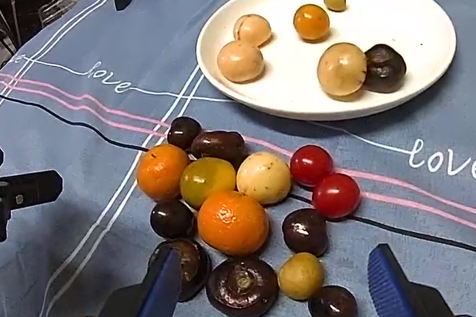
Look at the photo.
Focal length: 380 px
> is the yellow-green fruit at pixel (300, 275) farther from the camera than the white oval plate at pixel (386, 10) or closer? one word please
closer
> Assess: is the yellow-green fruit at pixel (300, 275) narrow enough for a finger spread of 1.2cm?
no
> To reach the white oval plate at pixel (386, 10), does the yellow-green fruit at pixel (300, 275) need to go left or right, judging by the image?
right
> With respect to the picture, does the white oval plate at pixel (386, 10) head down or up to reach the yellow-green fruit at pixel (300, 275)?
down
